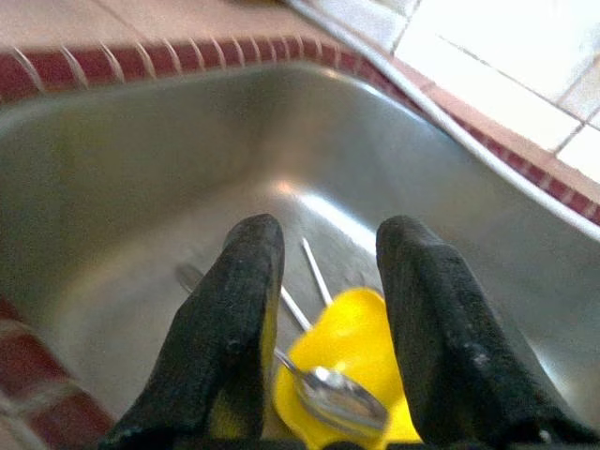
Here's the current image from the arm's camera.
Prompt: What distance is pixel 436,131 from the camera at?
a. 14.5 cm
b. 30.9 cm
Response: b

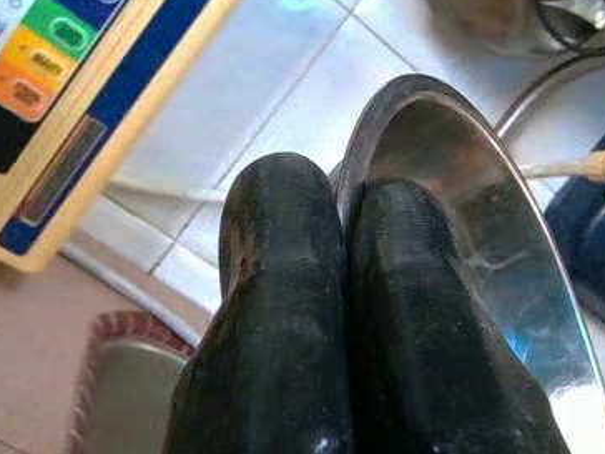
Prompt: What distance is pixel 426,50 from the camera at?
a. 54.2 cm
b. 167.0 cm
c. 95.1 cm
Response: a

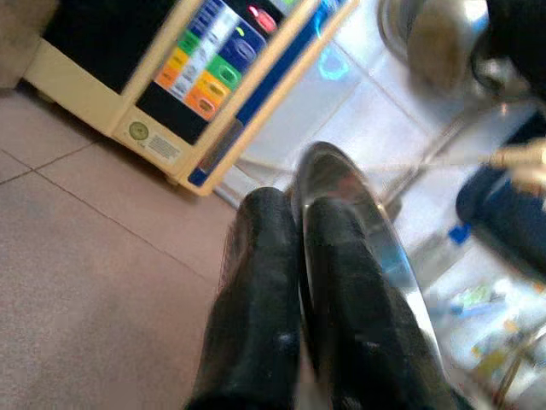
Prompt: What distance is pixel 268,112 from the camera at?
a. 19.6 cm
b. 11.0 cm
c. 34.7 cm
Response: c

